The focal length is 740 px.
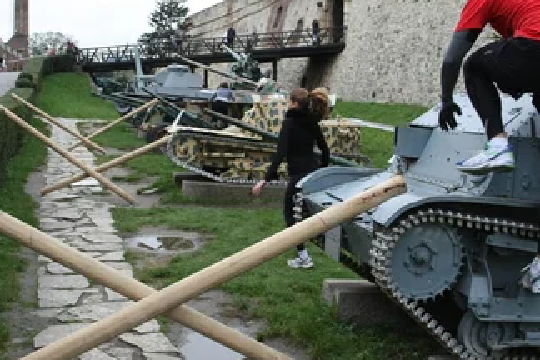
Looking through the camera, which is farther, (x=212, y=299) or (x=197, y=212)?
(x=197, y=212)

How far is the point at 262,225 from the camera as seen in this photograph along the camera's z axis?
28.9 feet

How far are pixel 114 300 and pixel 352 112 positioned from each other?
2145cm

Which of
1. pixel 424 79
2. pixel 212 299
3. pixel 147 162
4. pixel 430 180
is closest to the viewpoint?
pixel 430 180

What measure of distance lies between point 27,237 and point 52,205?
681 cm

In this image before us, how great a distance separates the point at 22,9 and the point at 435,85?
143 ft

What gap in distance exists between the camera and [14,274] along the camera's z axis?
6563 millimetres

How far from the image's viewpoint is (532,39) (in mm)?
3631

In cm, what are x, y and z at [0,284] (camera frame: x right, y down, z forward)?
(-220, 85, 611)

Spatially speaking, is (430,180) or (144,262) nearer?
(430,180)

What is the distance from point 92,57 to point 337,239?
3542cm

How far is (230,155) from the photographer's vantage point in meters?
11.3

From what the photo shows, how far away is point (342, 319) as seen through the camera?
17.9 ft

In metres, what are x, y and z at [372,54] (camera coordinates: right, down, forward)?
(4.27, -5.24, 30.58)

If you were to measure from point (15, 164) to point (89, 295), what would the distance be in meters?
8.42

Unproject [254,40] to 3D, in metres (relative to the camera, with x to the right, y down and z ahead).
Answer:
(-0.76, -6.75, 35.65)

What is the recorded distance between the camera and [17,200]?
9953 mm

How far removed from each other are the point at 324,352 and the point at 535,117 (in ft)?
6.61

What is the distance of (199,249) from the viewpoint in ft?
25.7

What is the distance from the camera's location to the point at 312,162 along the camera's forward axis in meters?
7.01

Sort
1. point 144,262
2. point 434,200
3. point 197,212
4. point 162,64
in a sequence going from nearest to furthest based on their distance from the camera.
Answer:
point 434,200 → point 144,262 → point 197,212 → point 162,64

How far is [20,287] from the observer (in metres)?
6.26

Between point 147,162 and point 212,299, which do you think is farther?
point 147,162
